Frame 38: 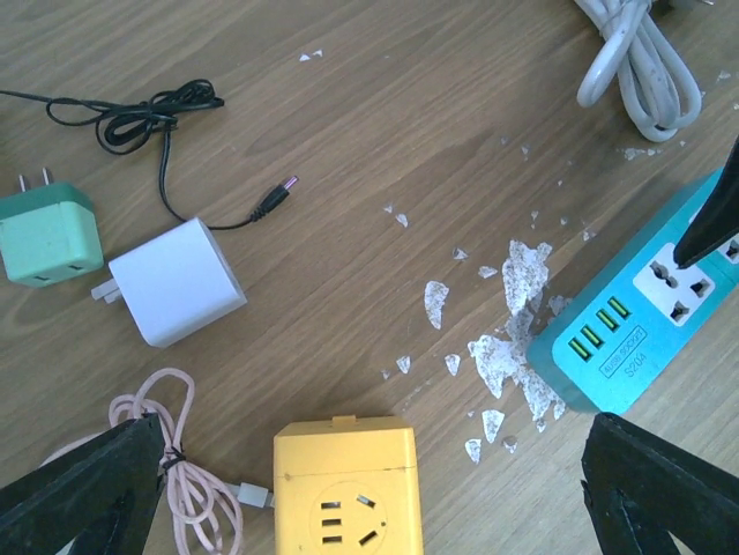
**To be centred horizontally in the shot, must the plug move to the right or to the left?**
right

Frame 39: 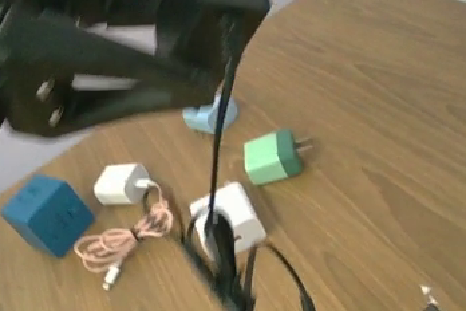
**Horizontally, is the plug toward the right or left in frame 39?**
left

